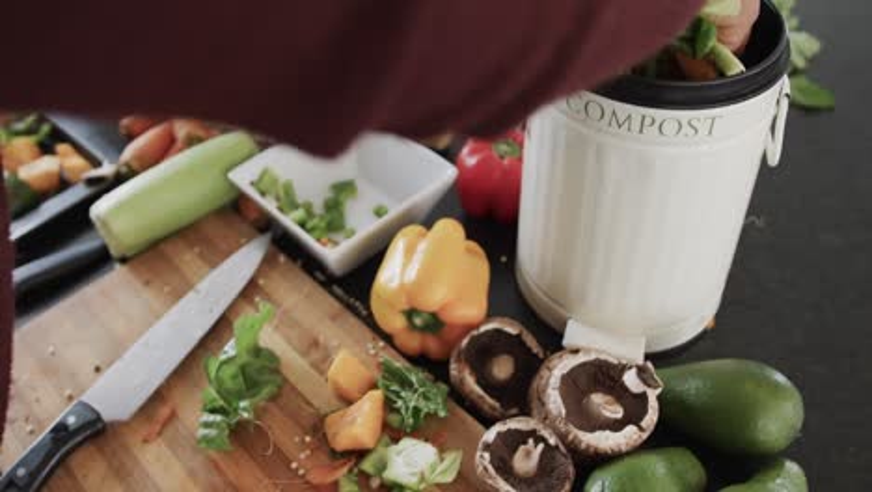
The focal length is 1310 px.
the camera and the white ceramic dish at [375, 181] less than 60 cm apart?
No.
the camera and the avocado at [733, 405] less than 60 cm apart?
No.
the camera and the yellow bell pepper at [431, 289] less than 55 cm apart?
No.
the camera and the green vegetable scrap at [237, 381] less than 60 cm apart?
No.
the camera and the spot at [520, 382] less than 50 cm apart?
No.
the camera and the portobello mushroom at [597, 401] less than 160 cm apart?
Yes.
